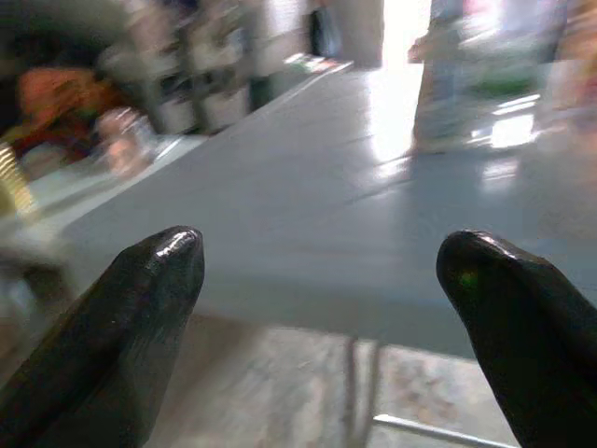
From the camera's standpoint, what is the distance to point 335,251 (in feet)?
0.779

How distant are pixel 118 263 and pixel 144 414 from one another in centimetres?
2.8

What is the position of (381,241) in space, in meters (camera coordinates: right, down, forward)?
(0.051, 0.011, 0.243)

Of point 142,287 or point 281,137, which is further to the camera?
point 281,137

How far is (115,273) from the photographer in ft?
0.231

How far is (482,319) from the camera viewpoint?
8.2 cm

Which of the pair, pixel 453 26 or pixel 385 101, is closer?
pixel 453 26

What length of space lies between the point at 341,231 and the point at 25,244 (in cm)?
85.2

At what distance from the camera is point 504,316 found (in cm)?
7.5

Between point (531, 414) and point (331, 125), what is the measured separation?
446 millimetres

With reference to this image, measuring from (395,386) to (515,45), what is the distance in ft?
2.690

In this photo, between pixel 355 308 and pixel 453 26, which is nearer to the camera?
pixel 355 308

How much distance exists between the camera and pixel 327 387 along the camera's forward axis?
93.5 cm

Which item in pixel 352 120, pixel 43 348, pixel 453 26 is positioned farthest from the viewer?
pixel 352 120

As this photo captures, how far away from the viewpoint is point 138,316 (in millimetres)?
63

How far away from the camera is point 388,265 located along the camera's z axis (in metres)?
0.221

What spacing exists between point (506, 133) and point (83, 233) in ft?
1.171

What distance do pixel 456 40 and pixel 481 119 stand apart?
0.072 m

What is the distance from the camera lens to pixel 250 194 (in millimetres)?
318

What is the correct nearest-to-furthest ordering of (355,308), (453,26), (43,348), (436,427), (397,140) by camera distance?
1. (43,348)
2. (355,308)
3. (453,26)
4. (397,140)
5. (436,427)

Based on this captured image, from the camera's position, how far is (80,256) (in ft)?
0.827

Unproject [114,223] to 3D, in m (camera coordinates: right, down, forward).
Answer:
(-0.144, 0.000, 0.291)

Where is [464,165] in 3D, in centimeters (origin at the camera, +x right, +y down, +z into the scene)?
(14.2, -5.1, 33.3)
